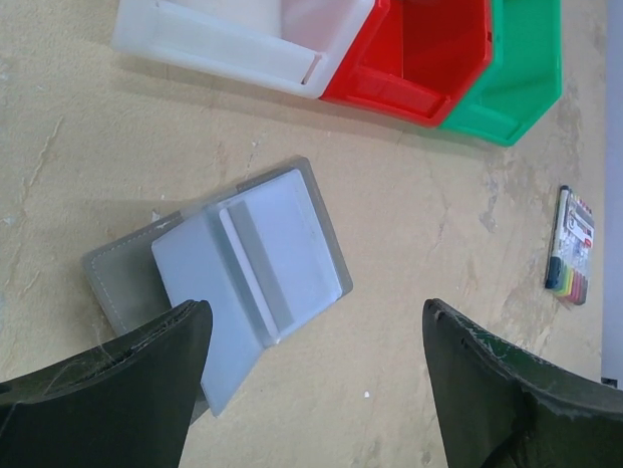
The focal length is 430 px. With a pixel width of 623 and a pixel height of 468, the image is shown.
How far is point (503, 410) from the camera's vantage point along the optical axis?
3.01 inches

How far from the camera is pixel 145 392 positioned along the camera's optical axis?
0.098m

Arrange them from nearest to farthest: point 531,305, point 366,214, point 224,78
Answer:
point 224,78 → point 366,214 → point 531,305

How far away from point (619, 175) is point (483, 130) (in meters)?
0.444

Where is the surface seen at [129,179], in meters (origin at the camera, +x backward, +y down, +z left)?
(-0.232, -0.029, 0.095)

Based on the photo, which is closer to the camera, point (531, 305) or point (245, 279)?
point (245, 279)

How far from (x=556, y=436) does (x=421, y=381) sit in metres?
0.343

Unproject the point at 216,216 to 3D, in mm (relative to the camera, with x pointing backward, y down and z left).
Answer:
(-248, -10, 54)

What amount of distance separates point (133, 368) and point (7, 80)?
0.176 meters

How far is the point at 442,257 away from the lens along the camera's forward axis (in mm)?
397

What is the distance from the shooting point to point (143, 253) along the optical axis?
0.229 meters

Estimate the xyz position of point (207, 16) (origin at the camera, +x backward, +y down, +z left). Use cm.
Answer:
(-20.7, -10.3, 4.9)

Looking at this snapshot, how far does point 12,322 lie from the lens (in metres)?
0.202

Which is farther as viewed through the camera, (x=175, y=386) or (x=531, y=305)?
(x=531, y=305)

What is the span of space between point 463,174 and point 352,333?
0.202 m

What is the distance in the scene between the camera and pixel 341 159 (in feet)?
1.054

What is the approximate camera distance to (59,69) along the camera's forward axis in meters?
0.213

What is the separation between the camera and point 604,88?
26.06 inches

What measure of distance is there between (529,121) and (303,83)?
24.8 cm

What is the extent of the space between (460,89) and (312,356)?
0.735 ft

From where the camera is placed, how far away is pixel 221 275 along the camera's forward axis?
24.5cm

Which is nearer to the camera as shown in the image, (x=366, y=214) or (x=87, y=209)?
(x=87, y=209)

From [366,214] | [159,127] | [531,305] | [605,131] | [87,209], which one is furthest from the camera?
[605,131]
